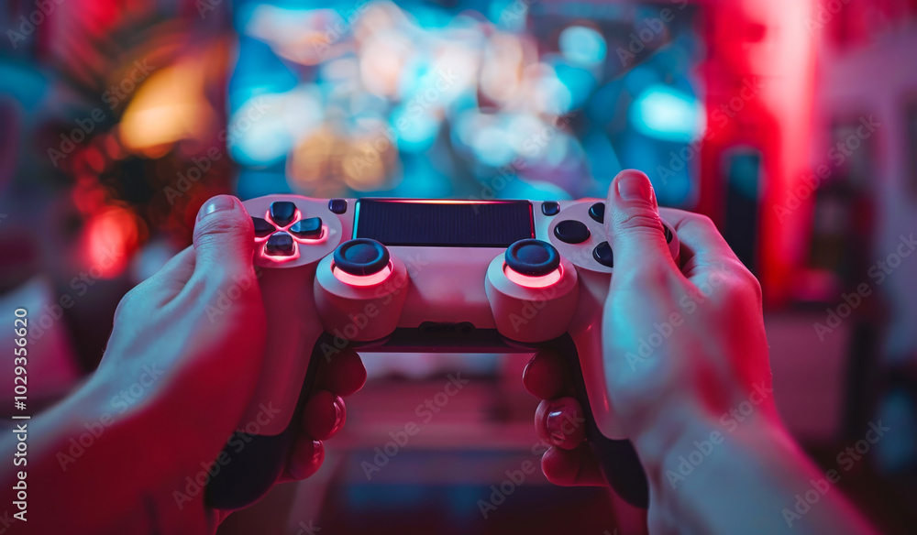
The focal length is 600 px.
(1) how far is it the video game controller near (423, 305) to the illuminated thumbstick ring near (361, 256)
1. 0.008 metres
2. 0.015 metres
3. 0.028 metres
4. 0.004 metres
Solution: 3
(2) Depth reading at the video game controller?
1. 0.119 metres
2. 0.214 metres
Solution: 2
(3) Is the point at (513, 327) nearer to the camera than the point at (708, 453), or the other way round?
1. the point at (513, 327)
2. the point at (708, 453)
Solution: 2
